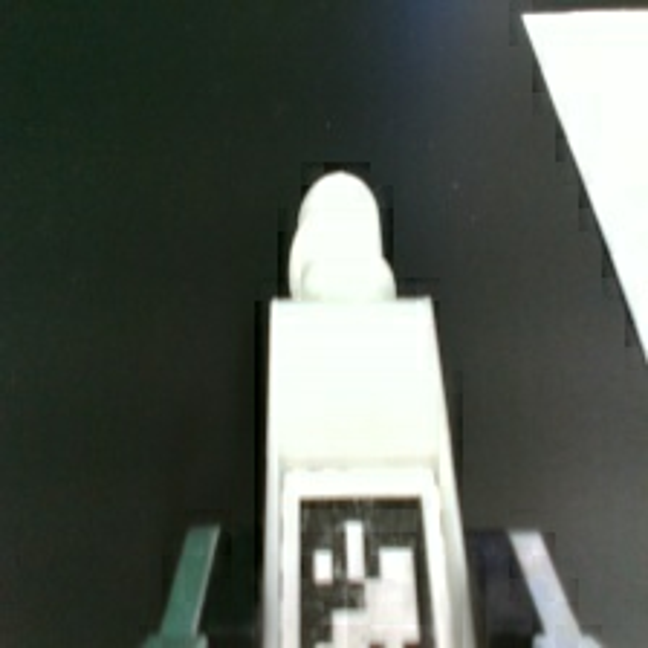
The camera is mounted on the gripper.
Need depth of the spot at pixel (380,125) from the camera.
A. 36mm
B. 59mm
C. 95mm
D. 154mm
D.

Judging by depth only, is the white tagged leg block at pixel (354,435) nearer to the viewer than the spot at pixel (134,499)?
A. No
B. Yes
B.

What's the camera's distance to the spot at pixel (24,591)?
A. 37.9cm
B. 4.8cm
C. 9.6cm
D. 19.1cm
C.

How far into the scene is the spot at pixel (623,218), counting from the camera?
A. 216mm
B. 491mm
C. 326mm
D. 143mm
D.

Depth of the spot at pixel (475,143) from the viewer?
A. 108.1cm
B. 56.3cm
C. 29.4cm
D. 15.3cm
D.

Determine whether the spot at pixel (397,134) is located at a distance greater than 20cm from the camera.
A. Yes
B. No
B.

